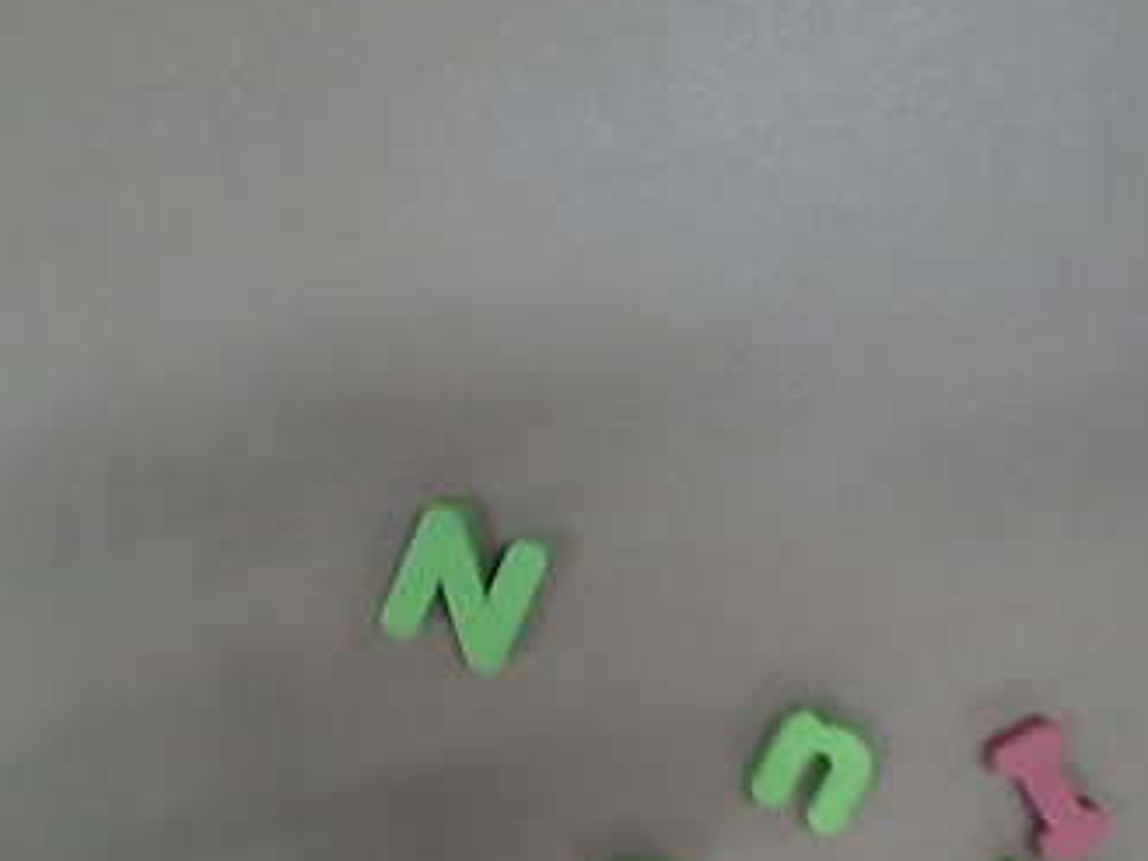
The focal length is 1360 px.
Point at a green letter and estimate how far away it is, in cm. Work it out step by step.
Location: (810, 740)
Endpoints: (765, 746), (862, 795)
Size in pixels = √((862 − 765)² + (795 − 746)²) = 109 px
True size ≈ 2.5 cm
Distance = focal length × true size / size in pixels = 1360 × 2.5 / 109 = 31.2 cm
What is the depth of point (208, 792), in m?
0.312
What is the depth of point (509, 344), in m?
0.301
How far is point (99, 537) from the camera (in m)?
0.304
